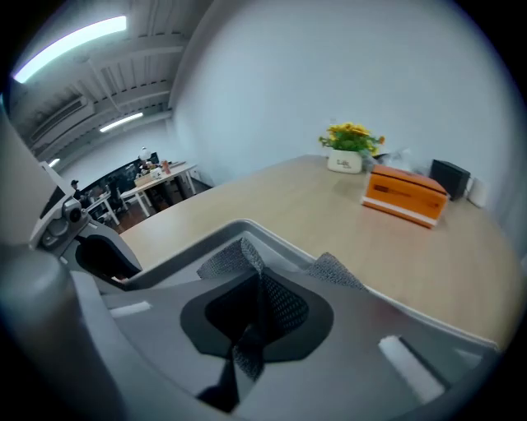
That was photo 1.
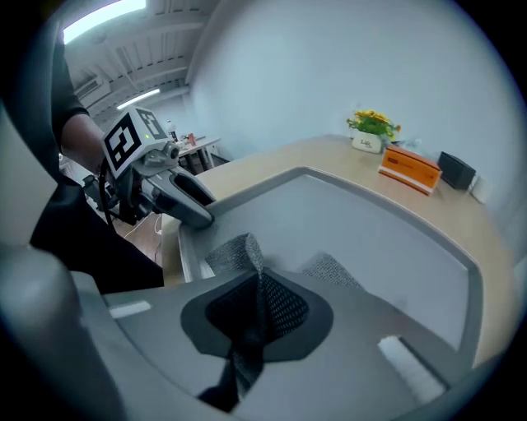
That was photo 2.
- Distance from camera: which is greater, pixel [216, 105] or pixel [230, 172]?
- Pixel [216, 105] is further away.
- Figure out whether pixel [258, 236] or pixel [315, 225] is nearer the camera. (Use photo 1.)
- The nearer one is pixel [258, 236].
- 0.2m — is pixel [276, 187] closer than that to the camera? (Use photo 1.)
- No.
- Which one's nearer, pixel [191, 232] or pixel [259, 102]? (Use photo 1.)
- Pretty sure it's pixel [191, 232].
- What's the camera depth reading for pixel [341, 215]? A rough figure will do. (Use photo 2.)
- 0.16m or so.
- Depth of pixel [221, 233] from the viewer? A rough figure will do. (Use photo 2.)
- It's roughly 0.16m from the lens.
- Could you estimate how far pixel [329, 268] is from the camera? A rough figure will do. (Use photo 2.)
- It's roughly 0.12m from the lens.
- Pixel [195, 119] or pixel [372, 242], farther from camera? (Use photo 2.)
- The farther one is pixel [195, 119].
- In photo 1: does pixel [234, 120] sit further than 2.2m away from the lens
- No.
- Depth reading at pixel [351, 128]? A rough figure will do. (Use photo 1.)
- Approximately 0.30m.
